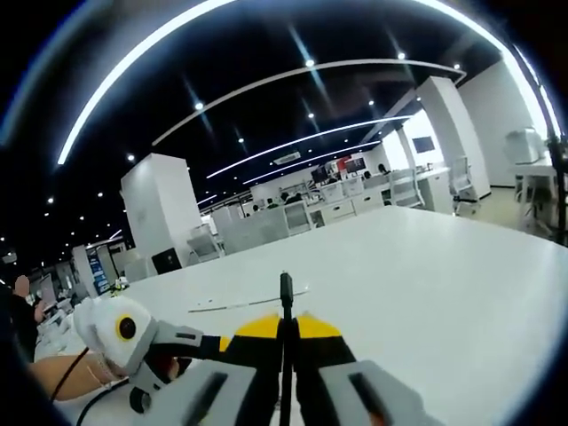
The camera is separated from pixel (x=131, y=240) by 2667mm.
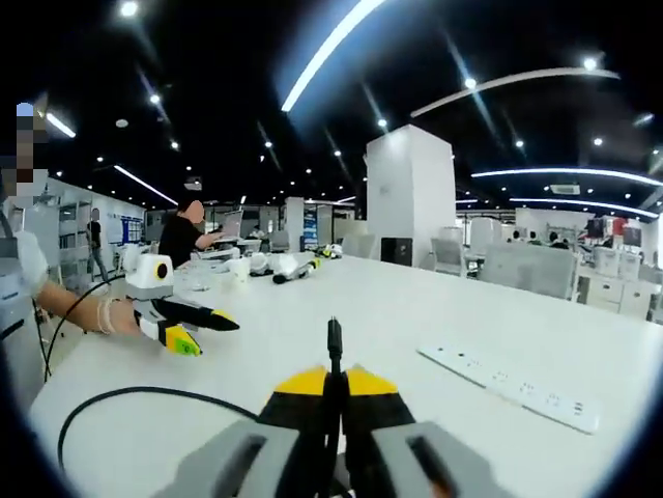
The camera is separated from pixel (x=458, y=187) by 5017mm.
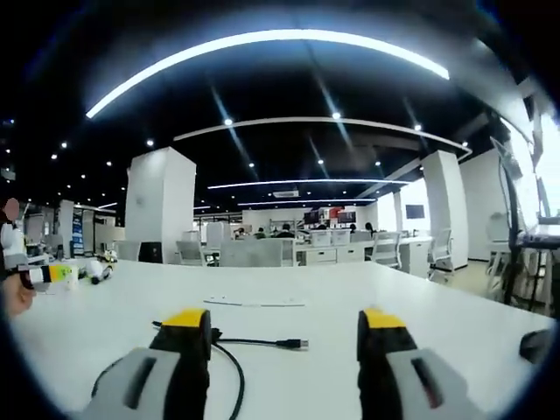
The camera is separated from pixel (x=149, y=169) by 2557mm.
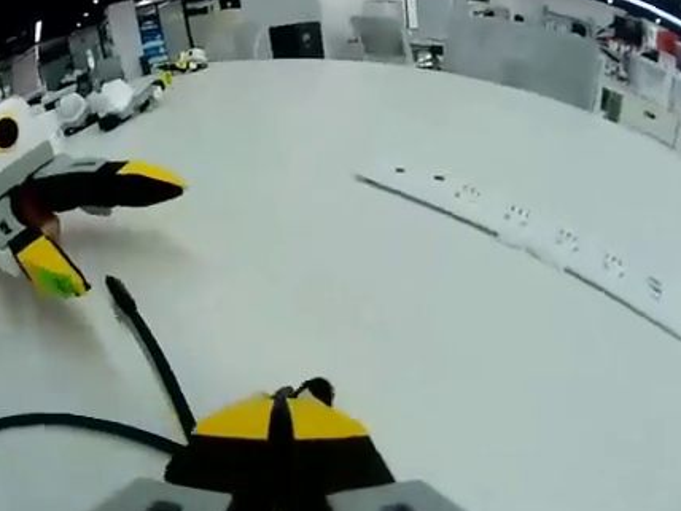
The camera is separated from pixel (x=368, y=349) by 151mm.
